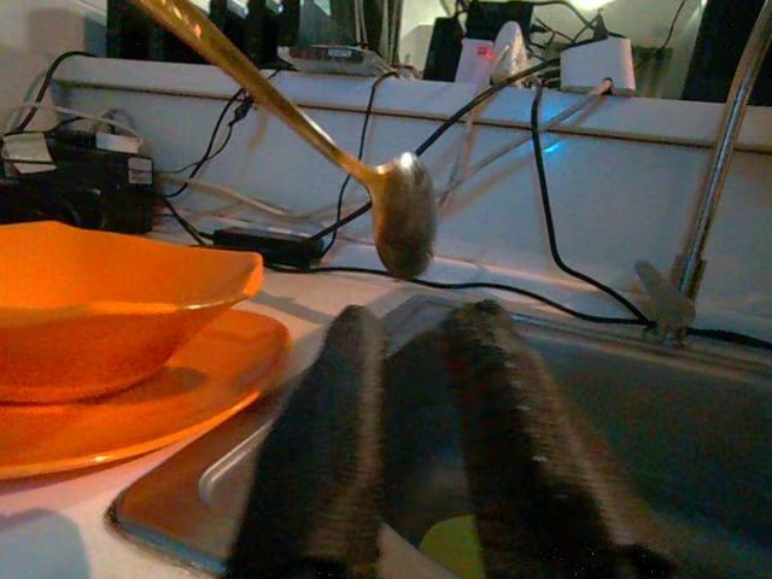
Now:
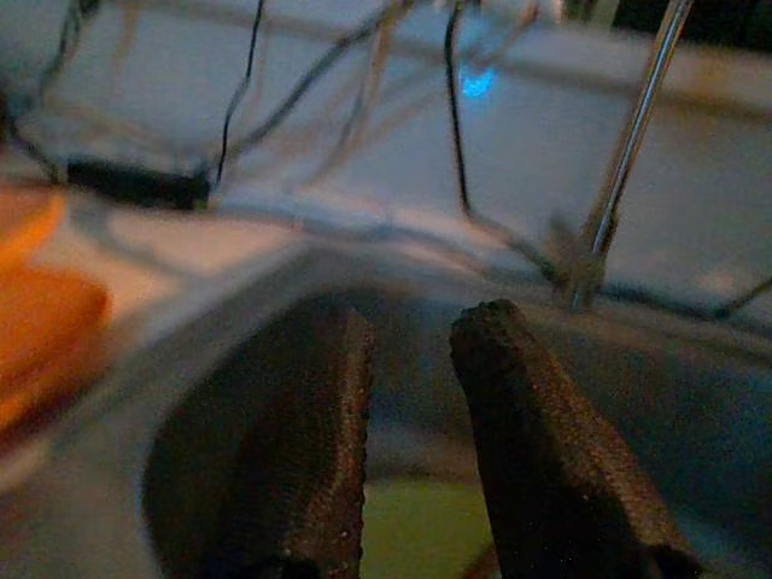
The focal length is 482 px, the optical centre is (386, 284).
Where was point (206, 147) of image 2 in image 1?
[323, 215]
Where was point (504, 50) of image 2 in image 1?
[584, 120]
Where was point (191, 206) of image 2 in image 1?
[308, 262]
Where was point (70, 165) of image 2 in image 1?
[216, 231]
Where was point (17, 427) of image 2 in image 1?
[250, 411]
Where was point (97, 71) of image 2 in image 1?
[236, 159]
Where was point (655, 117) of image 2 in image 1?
[733, 169]
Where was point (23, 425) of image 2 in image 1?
[253, 410]
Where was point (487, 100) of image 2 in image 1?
[570, 163]
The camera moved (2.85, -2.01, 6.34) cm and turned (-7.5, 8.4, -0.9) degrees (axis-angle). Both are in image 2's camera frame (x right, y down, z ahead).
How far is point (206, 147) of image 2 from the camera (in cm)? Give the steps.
Same point in image 1: (323, 215)
Lens distortion: small
With the camera's turn undone = (323, 215) rotated by (7.5, -8.4, 0.9) degrees = (248, 144)
Disparity in x = 248 - 206 = 42 px
Pixels from centre = 248 - 386 = -138 px
Depth = (focal length * move right - pixels from centre * move ahead) / disparity = (482 * 2.85 - (-138) * 6.34) / 42 = (1373.7 - (-874.92)) / 42 = 2248.62 / 42 = 53.5 cm
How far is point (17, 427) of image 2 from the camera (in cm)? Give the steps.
Same point in image 1: (250, 411)
Lens distortion: small
With the camera's turn undone = (250, 411) rotated by (7.5, -8.4, 0.9) degrees = (173, 348)
Disparity in x = 173 - 17 = 156 px
Pixels from centre = 173 - 386 = -213 px
Depth = (focal length * move right - pixels from centre * move ahead) / disparity = (482 * 2.85 - (-213) * 6.34) / 156 = (1373.7 - (-1350.42)) / 156 = 2724.12 / 156 = 17.5 cm
